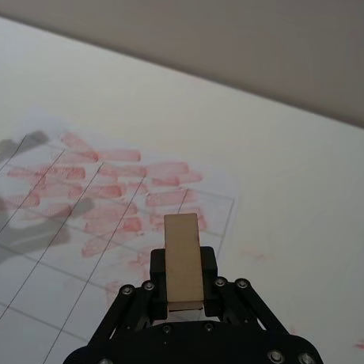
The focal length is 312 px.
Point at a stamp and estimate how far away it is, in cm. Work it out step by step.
Pixel: (183, 257)
Edge pixels: (181, 213), (185, 310)
Size in pixels = √((185 − 181)² + (310 − 213)²) = 97 px
Real size ≈ 4.8 cm
Depth = focal length × real size ÷ size in pixels = 312 × 4.8 ÷ 97 = 15.4 cm
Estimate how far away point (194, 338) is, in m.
0.10
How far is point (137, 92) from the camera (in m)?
0.35
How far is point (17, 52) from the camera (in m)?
0.38
